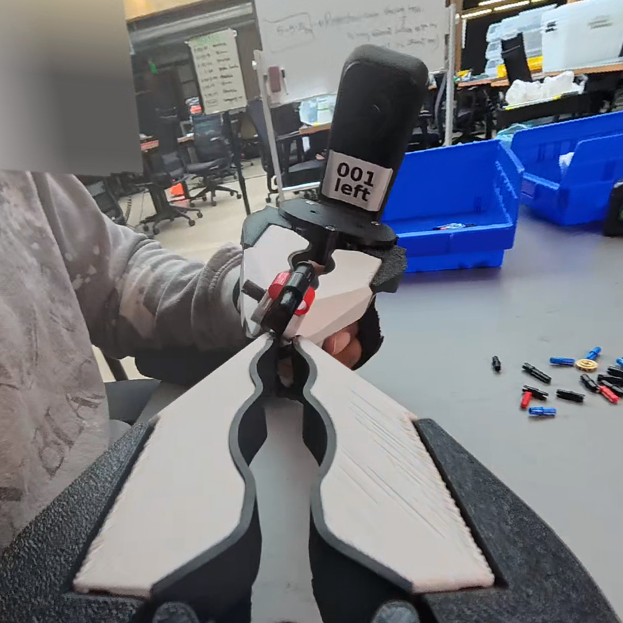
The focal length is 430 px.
camera depth of the surface at (235,411) (cm):
9.5
camera range to the surface at (428,38) (cm):
234.7
camera range to the surface at (72,269) (cm):
38.1
